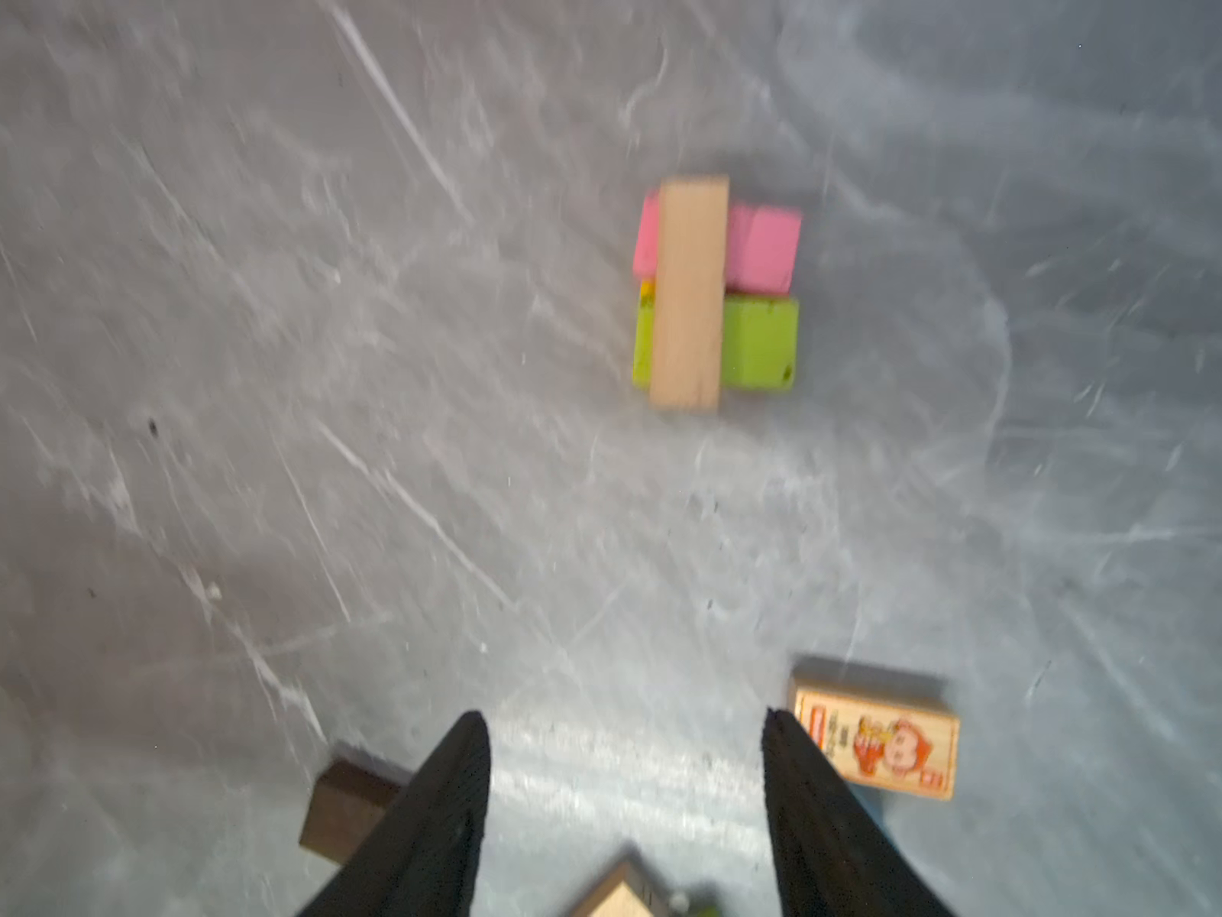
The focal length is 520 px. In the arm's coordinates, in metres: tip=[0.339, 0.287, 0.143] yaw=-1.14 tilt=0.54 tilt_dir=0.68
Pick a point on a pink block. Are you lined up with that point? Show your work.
Pink block: pixel (761, 227)
Going straight down, the gripper lands at: (665, 587)
Gap right in the image ≈ 0.039 m
Gap up in the image ≈ 0.132 m
Image right, in the arm's axes = (cos(yaw), sin(yaw)) = (cos(-1.14), sin(-1.14)) = (0.418, -0.909)
Image up, in the arm's axes = (-sin(yaw), cos(yaw)) = (0.909, 0.418)
Move = gap right * image right + gap up * image up = 0.039 * (0.418, -0.909) + 0.132 * (0.909, 0.418) = (0.136, 0.020) m
Goal = tip + move = (0.339, 0.287) + (0.136, 0.020) = (0.475, 0.307) m
Distance to move = sqrt(0.136^2 + 0.020^2) = 0.137 m
Lined up (within 0.02 m)? 0.137 >= 0.02, so no
